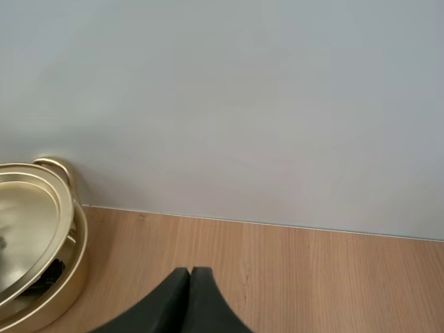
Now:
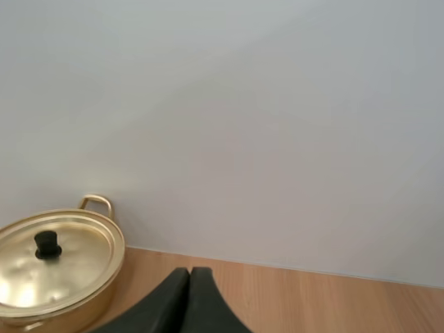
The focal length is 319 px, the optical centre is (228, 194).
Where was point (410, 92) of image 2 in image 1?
out of view
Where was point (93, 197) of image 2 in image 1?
[46, 159]
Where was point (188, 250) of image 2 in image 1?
[176, 209]
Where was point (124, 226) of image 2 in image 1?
[95, 187]
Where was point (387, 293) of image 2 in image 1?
[418, 254]
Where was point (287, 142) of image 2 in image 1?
[289, 78]
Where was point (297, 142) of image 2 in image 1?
[306, 78]
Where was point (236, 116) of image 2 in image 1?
[208, 42]
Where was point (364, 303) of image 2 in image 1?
[387, 270]
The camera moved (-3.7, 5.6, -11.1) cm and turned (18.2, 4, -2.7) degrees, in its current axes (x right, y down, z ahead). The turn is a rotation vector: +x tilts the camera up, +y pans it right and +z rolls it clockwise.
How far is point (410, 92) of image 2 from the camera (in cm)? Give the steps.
Match in image 1: out of view, so can't triangulate
Depth by eye ≈ 33.0 cm
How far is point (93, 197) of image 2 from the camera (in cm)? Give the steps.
Match in image 1: (46, 159)
Lens distortion: small
Corrected for the turn = (46, 159) rotated by (-18.2, -4, 2.7) degrees = (12, 252)
Shift in x = 12 − 93 = -81 px
Pixels from centre = 12 − 228 = -216 px
Depth = (focal length × move right − pixels from centre × move ahead) / shift = (319 × (-3.7) − (-216) × (-11.1)) / (-81) = (-1180.3 − 2397.6) / (-81) = -3577.9 / (-81) = 44.2 cm
